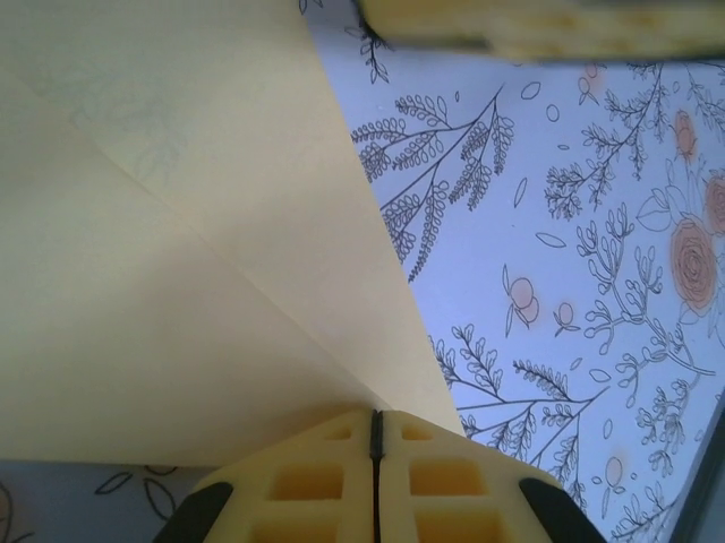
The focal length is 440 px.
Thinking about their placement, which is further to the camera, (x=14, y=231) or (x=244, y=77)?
(x=244, y=77)

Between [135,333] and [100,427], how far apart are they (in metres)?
0.016

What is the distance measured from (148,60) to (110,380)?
0.188ft

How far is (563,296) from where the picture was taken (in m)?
0.136

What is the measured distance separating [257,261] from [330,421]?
0.034 metres

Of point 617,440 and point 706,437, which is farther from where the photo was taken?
point 706,437

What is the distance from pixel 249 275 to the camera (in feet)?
0.278

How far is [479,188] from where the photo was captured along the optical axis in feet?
0.397

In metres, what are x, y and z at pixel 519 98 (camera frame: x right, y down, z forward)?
(0.047, -0.053, 0.134)

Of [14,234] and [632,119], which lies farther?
[632,119]

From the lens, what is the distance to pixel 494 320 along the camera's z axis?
0.392ft

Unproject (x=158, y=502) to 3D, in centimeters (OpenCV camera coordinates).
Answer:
(-3.6, 3.9, 7.5)

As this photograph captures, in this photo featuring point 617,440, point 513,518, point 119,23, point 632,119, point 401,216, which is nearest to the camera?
point 513,518

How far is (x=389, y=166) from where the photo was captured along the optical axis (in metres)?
0.106

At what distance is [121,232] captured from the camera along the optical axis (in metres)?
0.074

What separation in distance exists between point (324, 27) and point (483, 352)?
3.49 inches

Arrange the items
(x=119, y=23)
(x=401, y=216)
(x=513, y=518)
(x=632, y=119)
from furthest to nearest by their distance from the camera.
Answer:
(x=632, y=119), (x=401, y=216), (x=119, y=23), (x=513, y=518)

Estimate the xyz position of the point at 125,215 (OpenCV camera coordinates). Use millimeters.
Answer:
(-41, -10, 74)

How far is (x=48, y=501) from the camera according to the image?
2.64 inches

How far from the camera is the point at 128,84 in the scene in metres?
0.078

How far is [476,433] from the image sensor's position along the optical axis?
0.113 meters

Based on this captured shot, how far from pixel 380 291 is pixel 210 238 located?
0.039 m

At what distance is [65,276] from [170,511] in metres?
0.044
